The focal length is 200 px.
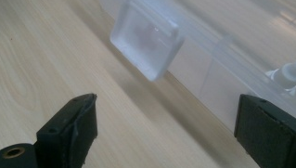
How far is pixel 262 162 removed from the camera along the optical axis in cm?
8.2

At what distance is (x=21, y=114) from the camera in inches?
9.16

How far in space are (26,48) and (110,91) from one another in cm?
13.9

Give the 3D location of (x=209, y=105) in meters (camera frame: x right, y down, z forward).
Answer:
(0.065, 0.023, 0.214)

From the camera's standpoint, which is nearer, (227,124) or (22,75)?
(227,124)

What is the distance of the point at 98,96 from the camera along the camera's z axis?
23.7cm

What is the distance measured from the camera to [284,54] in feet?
0.806

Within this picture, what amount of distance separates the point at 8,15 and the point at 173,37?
281 mm

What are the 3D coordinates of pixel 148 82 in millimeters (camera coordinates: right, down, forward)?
(0, -2, 241)

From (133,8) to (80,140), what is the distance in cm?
13.0

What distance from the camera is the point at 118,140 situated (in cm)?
21.3

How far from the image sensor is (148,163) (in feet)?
0.660

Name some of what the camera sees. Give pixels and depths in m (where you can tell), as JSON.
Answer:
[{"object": "small white bottle", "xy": [288, 75]}, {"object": "latch", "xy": [147, 38], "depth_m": 0.181}]

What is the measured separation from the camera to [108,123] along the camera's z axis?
8.73 inches

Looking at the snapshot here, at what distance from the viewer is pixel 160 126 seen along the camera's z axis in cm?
21.7

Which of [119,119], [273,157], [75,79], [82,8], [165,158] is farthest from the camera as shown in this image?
[82,8]

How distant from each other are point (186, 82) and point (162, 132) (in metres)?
0.061

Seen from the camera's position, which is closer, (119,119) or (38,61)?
(119,119)
